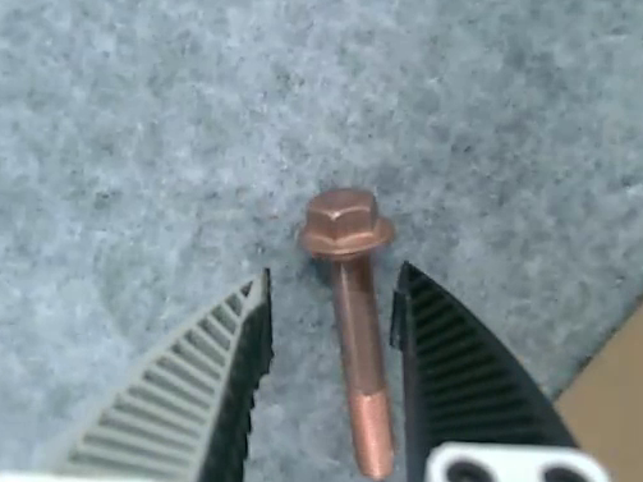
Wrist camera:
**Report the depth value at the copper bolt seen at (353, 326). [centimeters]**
12.4

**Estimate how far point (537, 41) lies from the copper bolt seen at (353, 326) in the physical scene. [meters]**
0.072

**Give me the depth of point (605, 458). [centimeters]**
13.0

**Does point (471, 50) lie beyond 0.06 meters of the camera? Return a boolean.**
True

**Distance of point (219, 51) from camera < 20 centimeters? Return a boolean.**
True

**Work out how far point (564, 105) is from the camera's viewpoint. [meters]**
0.124

